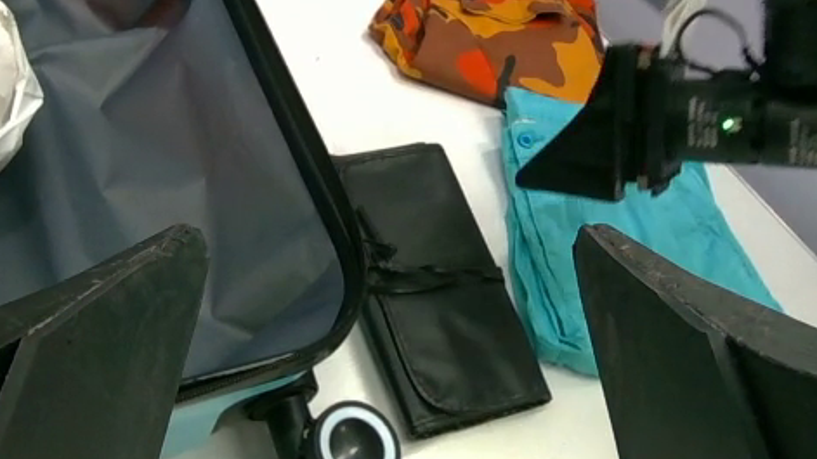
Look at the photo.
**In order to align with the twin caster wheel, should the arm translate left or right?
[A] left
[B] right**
A

